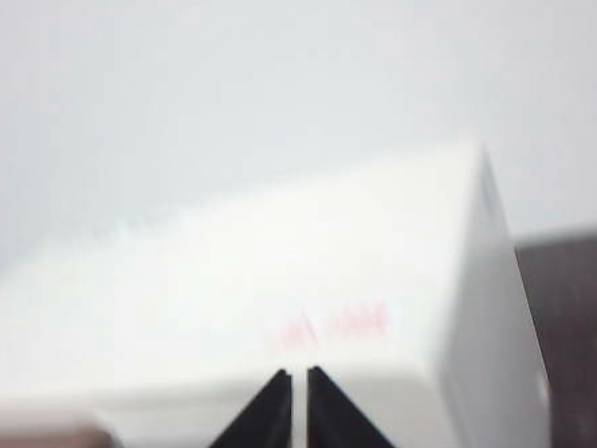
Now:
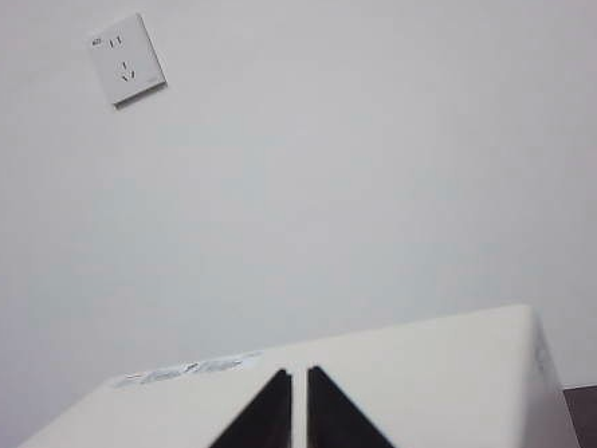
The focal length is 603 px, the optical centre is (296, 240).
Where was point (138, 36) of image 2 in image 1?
out of view
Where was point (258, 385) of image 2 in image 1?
[201, 242]
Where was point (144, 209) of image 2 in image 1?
[78, 71]
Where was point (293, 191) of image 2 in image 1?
[239, 46]
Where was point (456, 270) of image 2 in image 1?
[412, 129]
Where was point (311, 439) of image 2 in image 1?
on the gripper
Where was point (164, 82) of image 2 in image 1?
out of view
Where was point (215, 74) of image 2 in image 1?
out of view
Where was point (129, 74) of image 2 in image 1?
out of view
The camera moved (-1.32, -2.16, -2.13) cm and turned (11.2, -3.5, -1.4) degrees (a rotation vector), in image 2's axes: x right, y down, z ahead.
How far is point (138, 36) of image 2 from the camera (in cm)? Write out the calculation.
Match in image 1: out of view, so can't triangulate
Depth ≈ 71.4 cm
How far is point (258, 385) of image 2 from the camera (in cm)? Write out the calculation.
Match in image 1: (201, 242)
Lens distortion: small
Without the rotation = (201, 242) rotated by (-11.2, 3.5, 1.4) degrees = (236, 359)
Shift in y = 359 - 385 = -26 px
Pixels from centre = 359 - 240 = 119 px
Depth = (focal length · move down - pixels from centre · move ahead) / shift = (603 · (-2.16) - 119 · (-2.13)) / (-26) = (-1302.48 - (-253.47)) / (-26) = -1049.01 / (-26) = 40.3 cm
